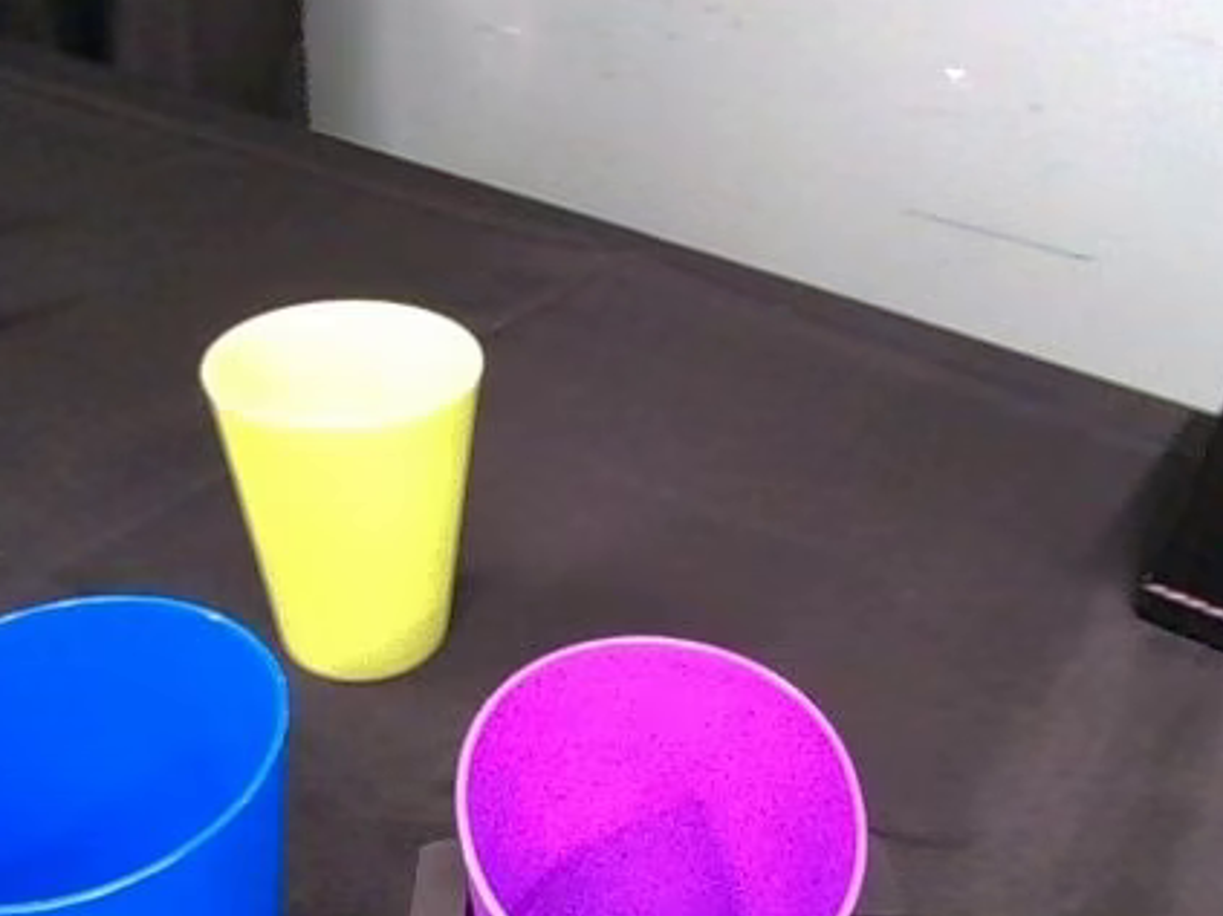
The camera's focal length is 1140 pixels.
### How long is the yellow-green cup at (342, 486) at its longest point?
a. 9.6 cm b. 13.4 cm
a.

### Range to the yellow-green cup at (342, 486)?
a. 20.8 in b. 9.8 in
b.

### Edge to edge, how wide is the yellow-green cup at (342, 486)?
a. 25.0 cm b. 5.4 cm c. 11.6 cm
b.

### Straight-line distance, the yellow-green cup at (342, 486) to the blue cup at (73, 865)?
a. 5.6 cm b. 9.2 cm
b.

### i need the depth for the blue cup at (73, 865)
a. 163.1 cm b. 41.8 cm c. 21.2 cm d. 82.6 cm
c.

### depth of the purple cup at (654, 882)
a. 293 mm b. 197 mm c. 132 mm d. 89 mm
b.

